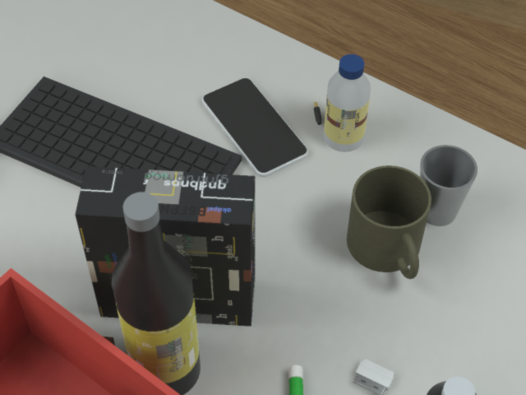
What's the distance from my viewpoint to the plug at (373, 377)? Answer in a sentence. The camera is 1.07 metres from the plug at (373, 377).
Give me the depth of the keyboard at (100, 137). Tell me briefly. Roughly 1.26 metres from the viewpoint.
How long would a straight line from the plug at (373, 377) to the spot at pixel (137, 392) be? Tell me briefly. Estimated: 0.26 metres.
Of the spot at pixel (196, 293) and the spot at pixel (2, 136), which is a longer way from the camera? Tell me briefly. Farther: the spot at pixel (2, 136)
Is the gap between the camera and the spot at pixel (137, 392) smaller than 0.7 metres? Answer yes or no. No
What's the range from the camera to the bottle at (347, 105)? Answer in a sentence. The depth is 1.20 metres.
